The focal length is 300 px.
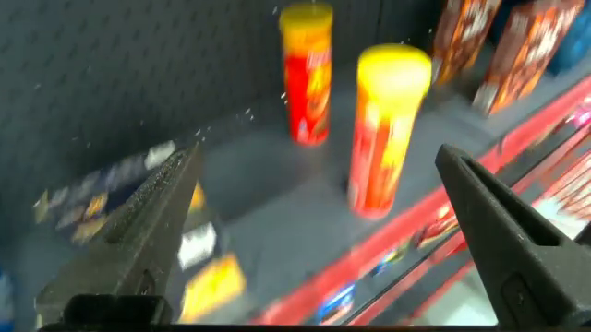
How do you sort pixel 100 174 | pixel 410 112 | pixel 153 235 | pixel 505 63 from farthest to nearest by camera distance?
pixel 505 63, pixel 100 174, pixel 410 112, pixel 153 235

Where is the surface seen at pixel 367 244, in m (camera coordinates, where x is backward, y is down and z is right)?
(-0.397, 0.099, 0.096)

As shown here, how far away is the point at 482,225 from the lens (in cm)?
9.5

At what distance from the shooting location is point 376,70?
284mm

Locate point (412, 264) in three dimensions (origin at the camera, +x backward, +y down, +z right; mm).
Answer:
(-777, 244, 305)

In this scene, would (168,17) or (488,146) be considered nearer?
(168,17)

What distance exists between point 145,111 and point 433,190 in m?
0.428

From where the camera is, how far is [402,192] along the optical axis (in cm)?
44.3

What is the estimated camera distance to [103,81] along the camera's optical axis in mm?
365

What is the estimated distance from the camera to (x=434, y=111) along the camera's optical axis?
564mm

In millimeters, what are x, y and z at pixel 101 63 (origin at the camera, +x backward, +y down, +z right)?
(-351, -125, -225)

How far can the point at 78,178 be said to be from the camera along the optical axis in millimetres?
425

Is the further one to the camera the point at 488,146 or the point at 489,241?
the point at 488,146

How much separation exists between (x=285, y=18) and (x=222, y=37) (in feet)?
0.302

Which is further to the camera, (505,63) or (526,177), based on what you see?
(526,177)

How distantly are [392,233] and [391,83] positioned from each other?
0.744 feet

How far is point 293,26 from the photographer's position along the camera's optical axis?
1.243 feet

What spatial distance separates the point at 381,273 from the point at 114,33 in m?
0.725

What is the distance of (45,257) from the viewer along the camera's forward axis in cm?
40.2

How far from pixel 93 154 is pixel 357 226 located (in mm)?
376

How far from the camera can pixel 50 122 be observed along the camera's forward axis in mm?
361

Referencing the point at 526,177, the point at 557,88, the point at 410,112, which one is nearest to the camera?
the point at 410,112

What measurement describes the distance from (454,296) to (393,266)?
69.7 cm
